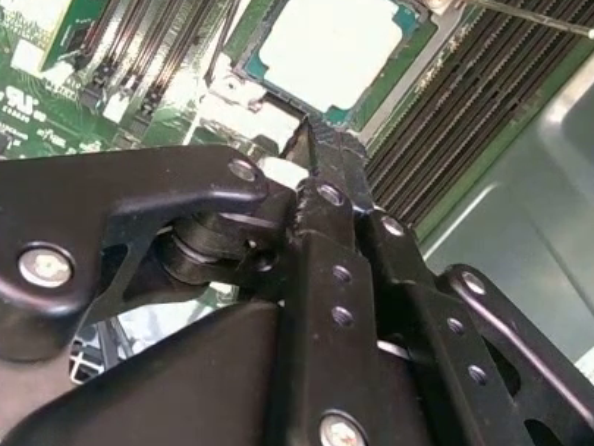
Comparing how far the surface at (448, 357) and the surface at (267, 197) are from the camera, the nearer is the surface at (448, 357).
Taking depth into account, the surface at (206, 107) and the surface at (448, 357) are 0.17 meters apart.
Relative to the camera, the surface at (200, 390) sits at a depth of 0.07 meters.
Measured from the camera, the surface at (206, 107) is 0.23 meters away.
As the crow flies, the surface at (258, 364) to the surface at (267, 197) is 0.04 meters.
Comparing the surface at (235, 272) and the surface at (258, 364), the smaller distance from the camera belongs to the surface at (258, 364).
The distance from the surface at (200, 390) to the surface at (235, 272) is 0.05 meters.
Along the camera's viewing axis, the surface at (204, 188) is 0.10 meters out.
